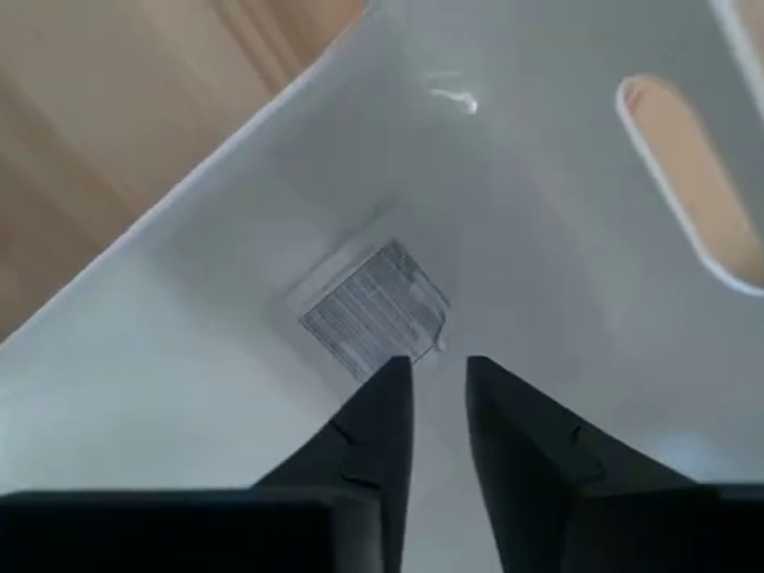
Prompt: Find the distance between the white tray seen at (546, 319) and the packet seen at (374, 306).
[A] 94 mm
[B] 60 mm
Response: [B] 60 mm

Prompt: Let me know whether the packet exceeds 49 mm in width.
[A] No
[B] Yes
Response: [A] No

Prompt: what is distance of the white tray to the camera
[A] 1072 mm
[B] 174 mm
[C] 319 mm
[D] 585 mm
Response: [B] 174 mm

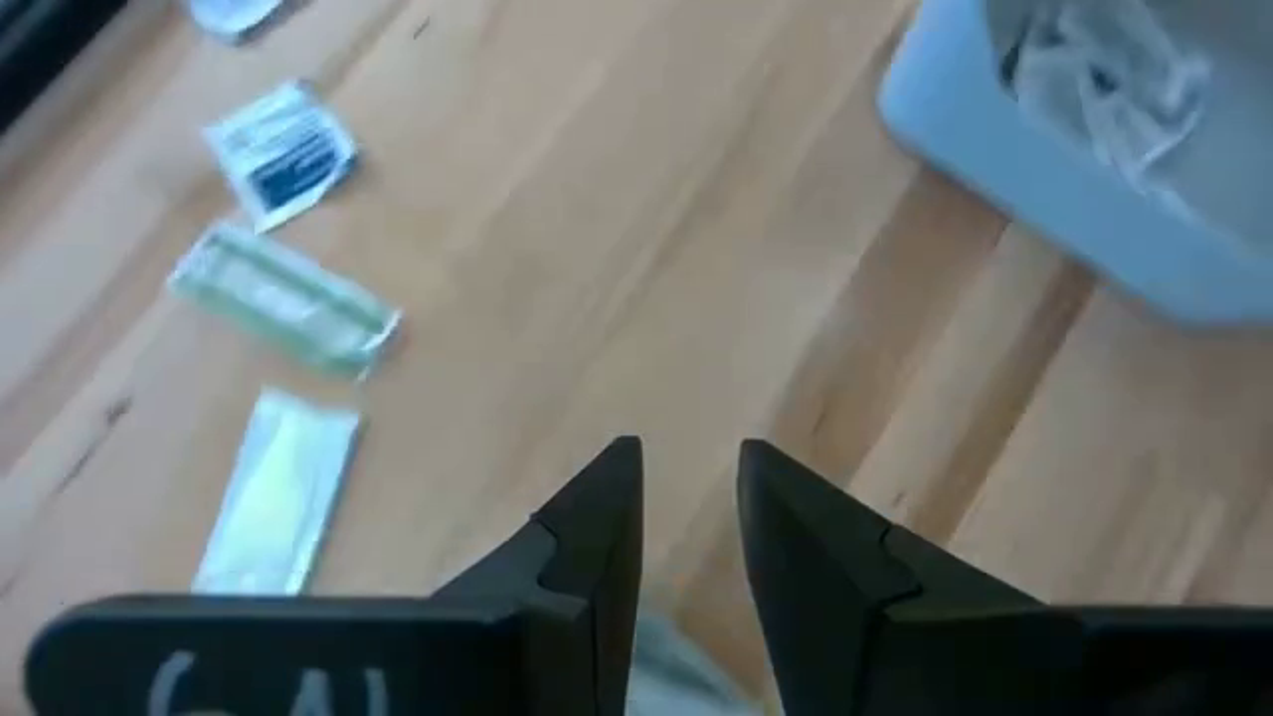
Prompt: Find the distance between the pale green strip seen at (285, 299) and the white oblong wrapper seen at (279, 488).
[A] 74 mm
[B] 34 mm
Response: [A] 74 mm

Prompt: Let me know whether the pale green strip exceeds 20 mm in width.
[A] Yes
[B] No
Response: [A] Yes

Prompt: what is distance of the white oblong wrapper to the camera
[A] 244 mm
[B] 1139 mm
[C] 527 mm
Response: [A] 244 mm

